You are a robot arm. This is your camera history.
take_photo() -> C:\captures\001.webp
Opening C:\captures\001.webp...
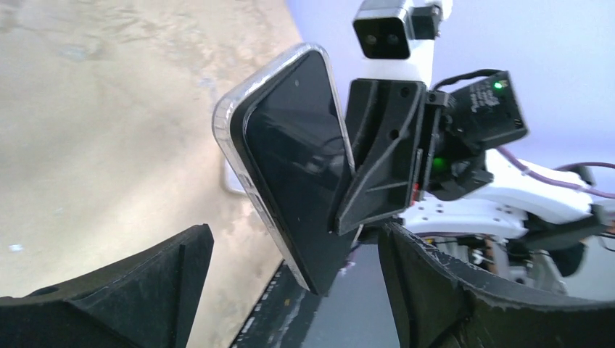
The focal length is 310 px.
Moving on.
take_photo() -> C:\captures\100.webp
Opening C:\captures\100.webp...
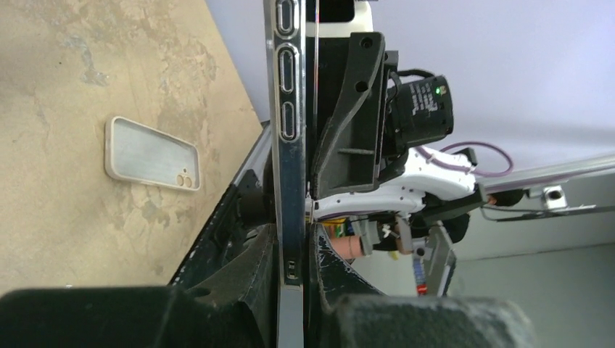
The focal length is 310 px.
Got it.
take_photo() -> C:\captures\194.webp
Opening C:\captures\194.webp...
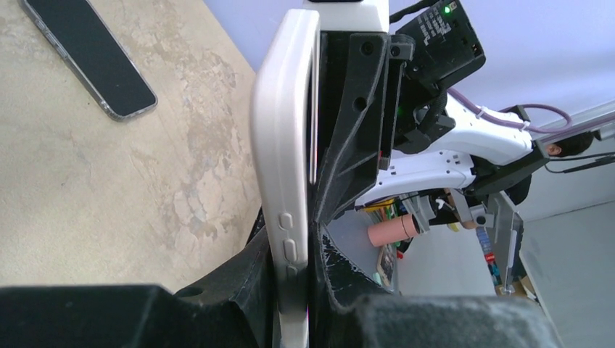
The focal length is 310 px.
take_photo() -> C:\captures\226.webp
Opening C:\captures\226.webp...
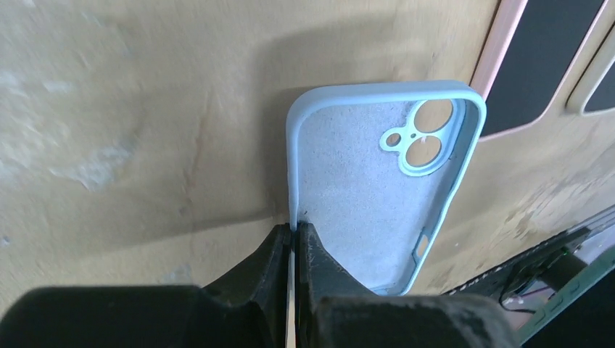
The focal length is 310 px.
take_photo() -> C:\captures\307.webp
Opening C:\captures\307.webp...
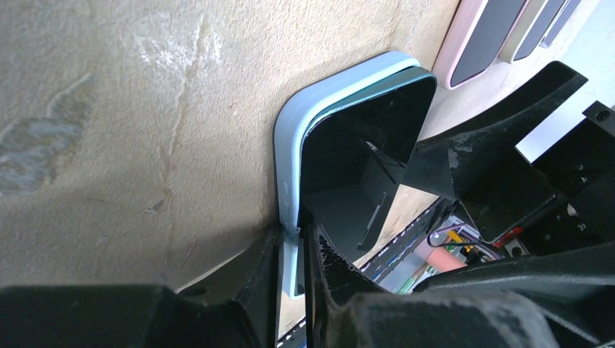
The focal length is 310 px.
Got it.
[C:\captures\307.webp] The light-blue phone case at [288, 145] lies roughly 5.6 cm from the fingertips.
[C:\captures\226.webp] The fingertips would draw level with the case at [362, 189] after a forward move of 1.4 cm.
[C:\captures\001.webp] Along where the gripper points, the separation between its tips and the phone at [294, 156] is 3.2 cm.
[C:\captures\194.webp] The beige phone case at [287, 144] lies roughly 8.5 cm from the fingertips.
